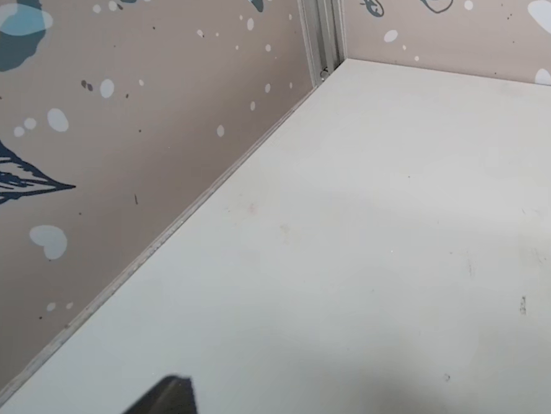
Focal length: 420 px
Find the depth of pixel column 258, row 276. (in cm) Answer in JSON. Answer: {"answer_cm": 28.3}
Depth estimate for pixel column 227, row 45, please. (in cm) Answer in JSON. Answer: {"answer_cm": 41.1}
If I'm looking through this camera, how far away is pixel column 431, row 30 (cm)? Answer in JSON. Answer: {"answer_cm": 43.8}
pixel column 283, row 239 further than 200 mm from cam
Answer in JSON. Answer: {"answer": true}
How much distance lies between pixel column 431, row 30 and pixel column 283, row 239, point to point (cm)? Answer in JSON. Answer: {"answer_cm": 30.4}
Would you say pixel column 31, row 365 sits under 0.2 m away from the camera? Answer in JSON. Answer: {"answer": false}
